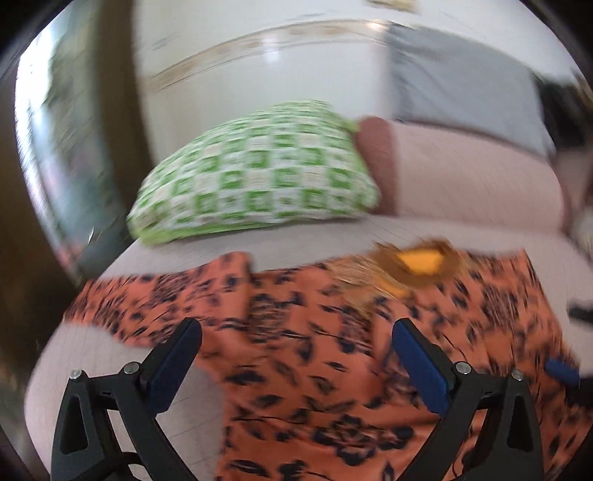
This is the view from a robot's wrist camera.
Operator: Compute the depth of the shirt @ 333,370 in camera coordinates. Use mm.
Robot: Looks like 199mm.
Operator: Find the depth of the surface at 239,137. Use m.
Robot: It's roughly 0.398m from the lens.
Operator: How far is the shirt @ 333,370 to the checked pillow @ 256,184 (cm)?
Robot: Straight line: 31.0cm.
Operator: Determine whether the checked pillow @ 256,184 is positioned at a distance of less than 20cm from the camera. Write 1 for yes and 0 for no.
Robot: 0
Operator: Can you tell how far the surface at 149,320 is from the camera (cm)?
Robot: 26.0cm or so.
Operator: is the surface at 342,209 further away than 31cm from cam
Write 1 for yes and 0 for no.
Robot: 1
